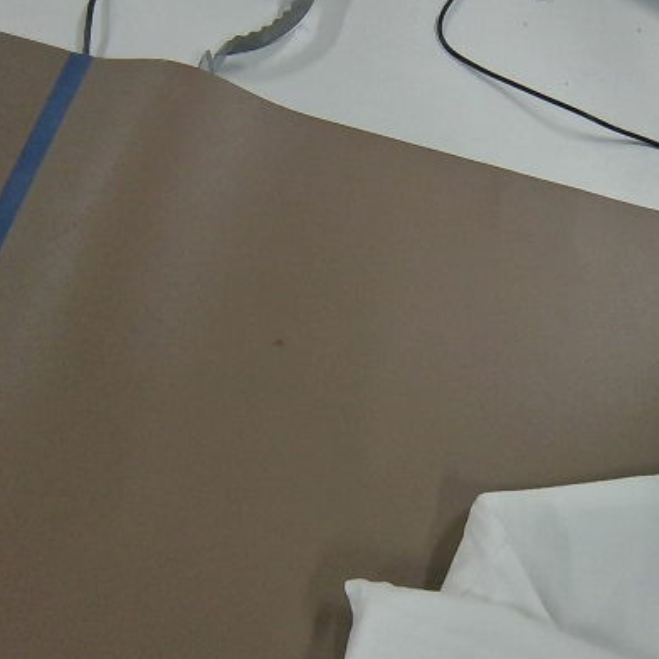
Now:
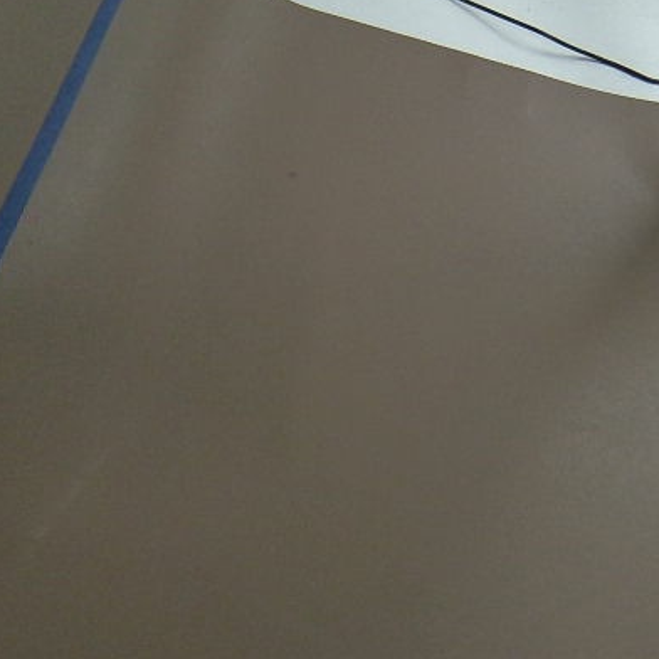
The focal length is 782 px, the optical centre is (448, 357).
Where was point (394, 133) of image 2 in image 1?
[410, 281]
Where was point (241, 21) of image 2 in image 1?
[218, 135]
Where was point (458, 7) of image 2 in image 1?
[485, 83]
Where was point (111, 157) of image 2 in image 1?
[43, 330]
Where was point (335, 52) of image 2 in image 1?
[336, 174]
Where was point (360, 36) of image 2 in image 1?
[368, 150]
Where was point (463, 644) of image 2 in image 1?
out of view
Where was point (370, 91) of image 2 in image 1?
[380, 225]
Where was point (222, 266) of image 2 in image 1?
[184, 480]
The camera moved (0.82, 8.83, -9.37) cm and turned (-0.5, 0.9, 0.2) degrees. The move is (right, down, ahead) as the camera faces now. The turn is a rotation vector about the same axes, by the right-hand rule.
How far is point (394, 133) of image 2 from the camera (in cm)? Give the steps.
In image 1: (410, 281)
Lens distortion: small
With the camera's turn undone = (410, 281) rotated by (0.5, -0.9, -0.2) degrees = (397, 274)
Parallax in y = 274 - 133 = 141 px
Pixels from centre = 274 - 357 = -83 px
Depth = (focal length × move down - pixels from centre × move ahead) / parallax = (782 × 8.83 - (-83) × (-9.37)) / 141 = (6905.06 - 777.71) / 141 = 6127.35 / 141 = 43.5 cm
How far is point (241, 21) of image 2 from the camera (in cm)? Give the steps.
In image 1: (218, 135)
Lens distortion: small
With the camera's turn undone = (218, 135) rotated by (0.5, -0.9, -0.2) degrees = (203, 127)
Parallax in y = 127 - 21 = 106 px
Pixels from centre = 127 - 357 = -230 px
Depth = (focal length × move down - pixels from centre × move ahead) / parallax = (782 × 8.83 - (-230) × (-9.37)) / 106 = (6905.06 - 2155.1) / 106 = 4749.96 / 106 = 44.8 cm
